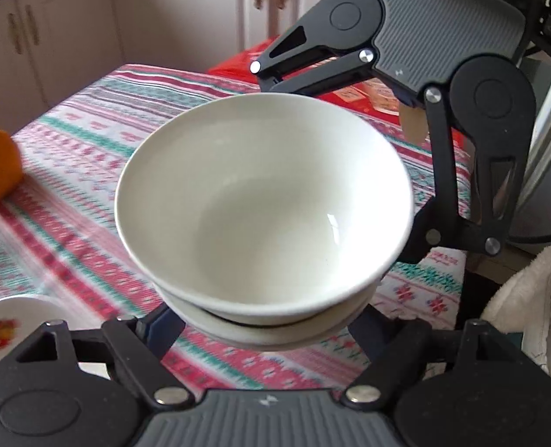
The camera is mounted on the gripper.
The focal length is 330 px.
1. From the camera's point of view, is the spot at <307, 379> or the stacked white bowls at <263, 218> farther away?
spot at <307, 379>
2. From the camera's point of view, is the spot at <156, 51> or the spot at <372, 70> farther away?
spot at <156, 51>
3. From the camera's point of view, is the spot at <175, 67> or the spot at <509, 153> farther away?
spot at <175, 67>
4. From the camera's point of view, is the spot at <405, 254> or the spot at <437, 303> farther away?
spot at <437, 303>
5. What's the 3D distance the spot at <372, 70> to the stacked white bowls at <263, 218>? Report lengths in cm. Just the number.
9.1
